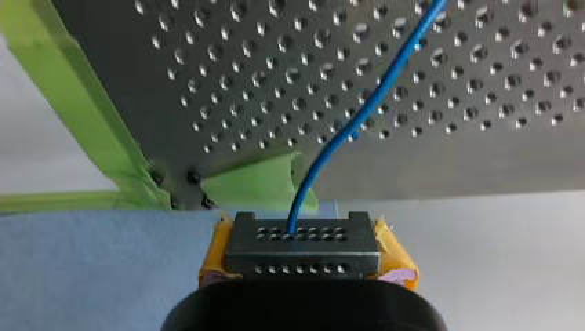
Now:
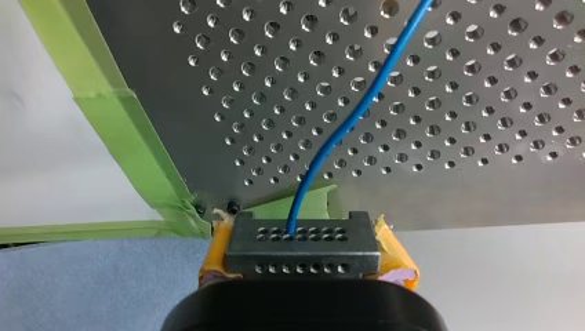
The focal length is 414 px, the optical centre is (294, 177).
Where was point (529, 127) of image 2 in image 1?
[499, 91]
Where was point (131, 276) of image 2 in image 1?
[88, 250]
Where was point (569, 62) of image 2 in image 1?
[541, 19]
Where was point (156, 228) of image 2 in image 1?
[111, 198]
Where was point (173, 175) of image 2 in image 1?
[126, 140]
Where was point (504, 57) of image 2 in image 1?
[474, 12]
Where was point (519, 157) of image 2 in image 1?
[488, 124]
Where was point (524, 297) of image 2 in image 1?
[490, 270]
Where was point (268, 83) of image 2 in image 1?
[225, 36]
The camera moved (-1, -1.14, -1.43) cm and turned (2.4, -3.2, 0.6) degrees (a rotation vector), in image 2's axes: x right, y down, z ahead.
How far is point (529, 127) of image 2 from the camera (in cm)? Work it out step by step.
Match in image 1: (499, 91)
Lens distortion: small
Without the rotation = (499, 91) rotated by (-2.4, 3.2, -0.6) degrees = (526, 104)
Parallax in y = 104 - 127 = -23 px
Pixels from centre = 104 - 177 = -73 px
Depth = (focal length · move down - pixels from centre · move ahead) / parallax = (414 · (-1.14) - (-73) · (-1.43)) / (-23) = (-471.96 - 104.39) / (-23) = -576.35 / (-23) = 25.1 cm
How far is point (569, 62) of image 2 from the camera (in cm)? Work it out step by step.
Match in image 1: (541, 19)
Lens distortion: small
Without the rotation = (541, 19) rotated by (-2.4, 3.2, -0.6) degrees = (568, 31)
Parallax in y = 31 - 62 = -31 px
Pixels from centre = 31 - 177 = -146 px
Depth = (focal length · move down - pixels from centre · move ahead) / parallax = (414 · (-1.14) - (-146) · (-1.43)) / (-31) = (-471.96 - 208.78) / (-31) = -680.74 / (-31) = 22.0 cm
